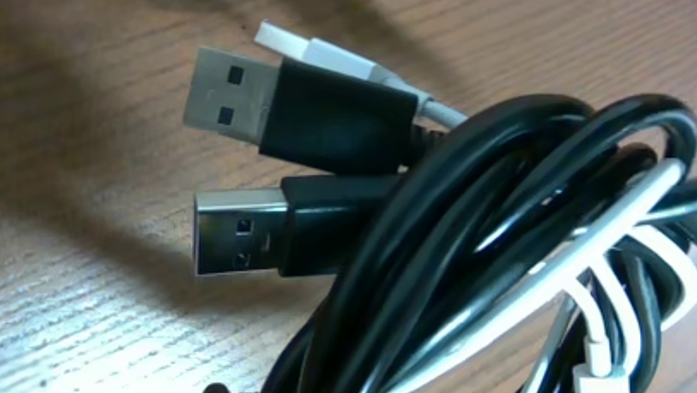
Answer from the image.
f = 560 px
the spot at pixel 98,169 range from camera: 137 mm
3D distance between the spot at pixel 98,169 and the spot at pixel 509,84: 154 mm
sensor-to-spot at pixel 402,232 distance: 70 mm
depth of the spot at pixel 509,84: 222 mm
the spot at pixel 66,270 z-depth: 134 mm
